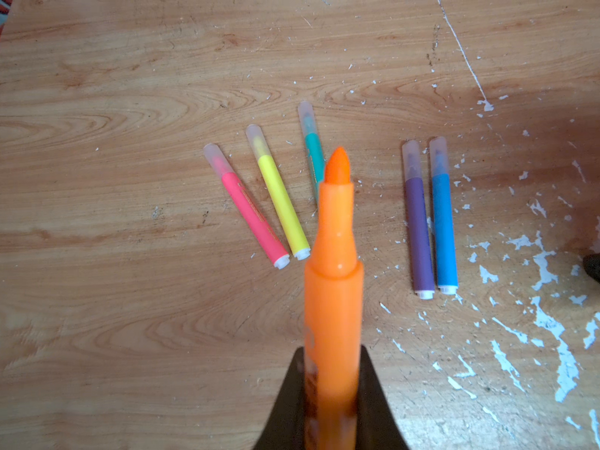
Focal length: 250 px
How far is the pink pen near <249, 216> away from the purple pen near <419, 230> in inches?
5.9 inches
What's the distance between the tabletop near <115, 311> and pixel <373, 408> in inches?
10.0 inches
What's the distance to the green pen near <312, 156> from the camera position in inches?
9.4 inches
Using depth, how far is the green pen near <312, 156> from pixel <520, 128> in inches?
8.4 inches
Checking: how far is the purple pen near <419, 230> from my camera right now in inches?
8.2 inches
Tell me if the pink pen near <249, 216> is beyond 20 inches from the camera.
no
